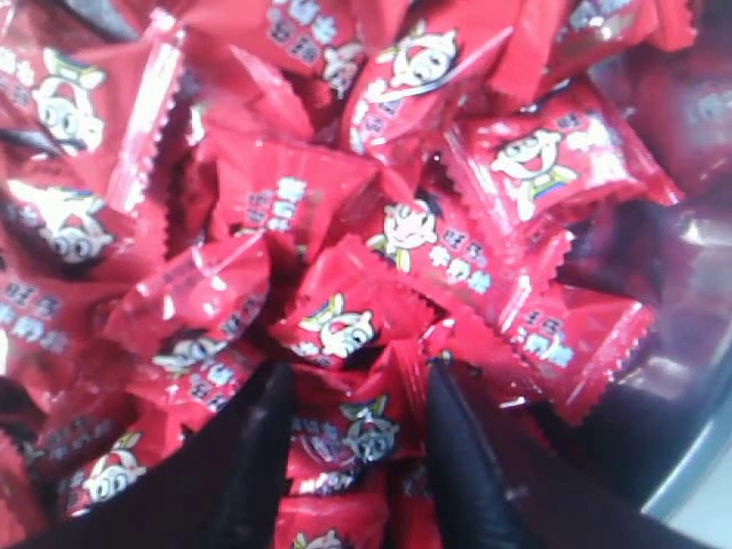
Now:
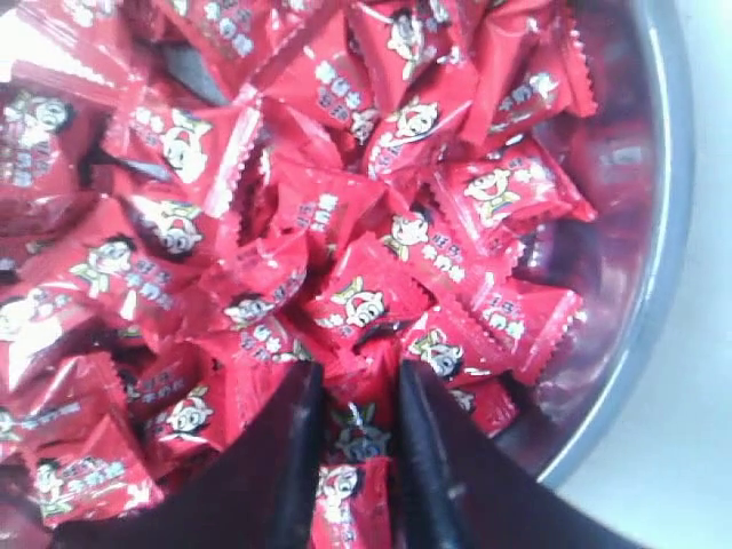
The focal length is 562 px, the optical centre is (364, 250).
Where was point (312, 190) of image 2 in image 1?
[267, 172]
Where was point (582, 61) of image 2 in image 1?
out of view
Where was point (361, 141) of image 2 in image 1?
[340, 93]
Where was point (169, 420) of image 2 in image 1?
[87, 484]
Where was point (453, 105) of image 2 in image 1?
[481, 36]
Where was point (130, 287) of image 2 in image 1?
[1, 325]
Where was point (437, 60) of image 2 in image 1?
out of view
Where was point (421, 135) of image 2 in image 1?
[431, 84]
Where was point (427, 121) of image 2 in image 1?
[439, 62]
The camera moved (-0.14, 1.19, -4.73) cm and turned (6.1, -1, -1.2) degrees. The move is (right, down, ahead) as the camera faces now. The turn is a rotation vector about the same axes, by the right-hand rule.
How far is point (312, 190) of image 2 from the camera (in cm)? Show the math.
Same point in image 1: (267, 172)
Lens distortion: small
Corrected for the turn = (267, 172) rotated by (-6.1, 1, 1.2) degrees = (279, 231)
Shift in y = 231 - 190 = 41 px
Pixels from centre = 231 - 250 = -19 px
Depth = (focal length · move down - pixels from centre · move ahead) / shift = (562 · 1.19 - (-19) · (-4.73)) / 41 = (668.78 - 89.87) / 41 = 578.91 / 41 = 14.1 cm
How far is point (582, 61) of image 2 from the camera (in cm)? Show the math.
Same point in image 1: out of view, so can't triangulate
Estimated depth ≈ 14.3 cm
